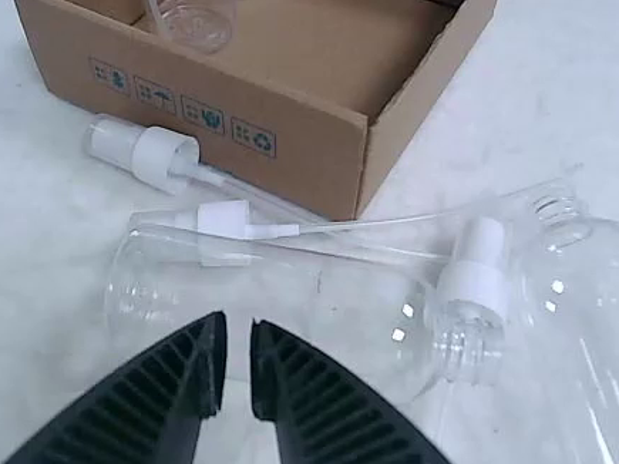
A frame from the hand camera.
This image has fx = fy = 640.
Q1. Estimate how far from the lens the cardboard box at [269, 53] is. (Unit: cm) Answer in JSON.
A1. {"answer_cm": 29.6}

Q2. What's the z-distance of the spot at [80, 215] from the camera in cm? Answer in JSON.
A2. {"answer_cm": 24.2}

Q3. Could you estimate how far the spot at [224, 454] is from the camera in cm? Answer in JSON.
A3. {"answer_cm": 19.3}

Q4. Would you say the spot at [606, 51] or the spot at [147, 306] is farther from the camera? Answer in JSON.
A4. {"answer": "spot at [606, 51]"}

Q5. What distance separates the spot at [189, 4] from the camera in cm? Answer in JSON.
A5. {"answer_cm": 31.4}

